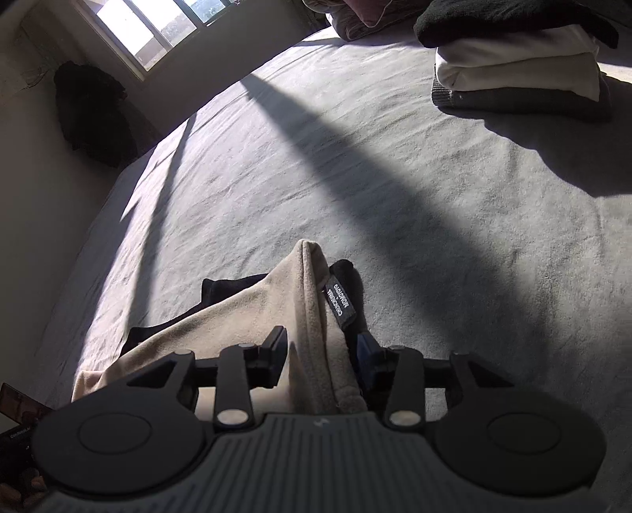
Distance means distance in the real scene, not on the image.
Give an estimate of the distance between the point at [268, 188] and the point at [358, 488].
That's roughly 34.7 centimeters.
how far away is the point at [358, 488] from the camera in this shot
Approximately 3.7 centimeters.
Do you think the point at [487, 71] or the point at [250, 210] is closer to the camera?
The point at [487, 71] is the nearer one.
